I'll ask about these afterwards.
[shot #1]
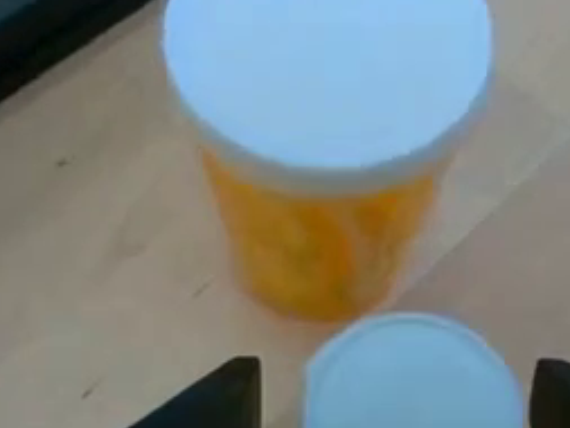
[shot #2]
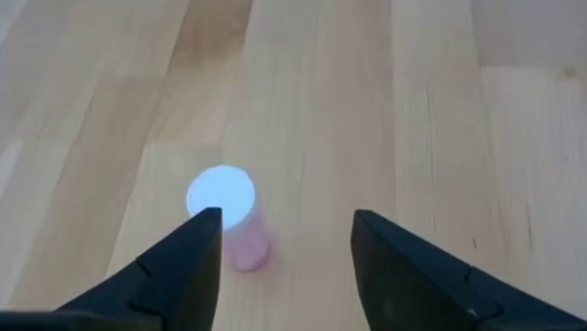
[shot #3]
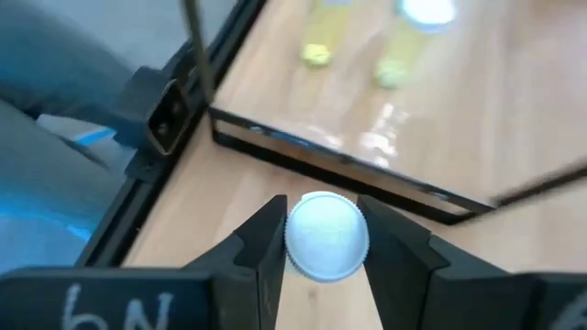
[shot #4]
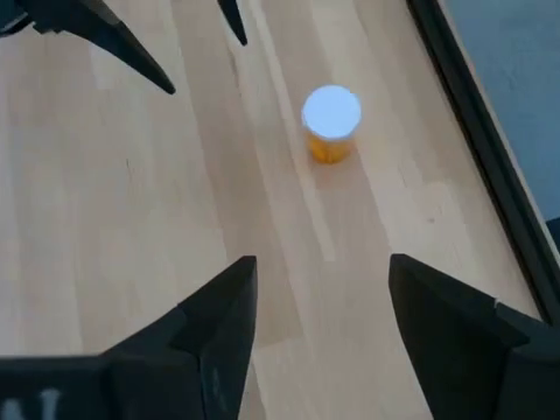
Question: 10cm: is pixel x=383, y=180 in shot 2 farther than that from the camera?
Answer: yes

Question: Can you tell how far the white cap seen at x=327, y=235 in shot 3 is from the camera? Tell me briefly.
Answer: Its depth is about 8.8cm.

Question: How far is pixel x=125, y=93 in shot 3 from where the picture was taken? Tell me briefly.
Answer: I'd say 18.1cm.

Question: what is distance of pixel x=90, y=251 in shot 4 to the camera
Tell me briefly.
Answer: Roughly 35.4cm from the viewpoint.

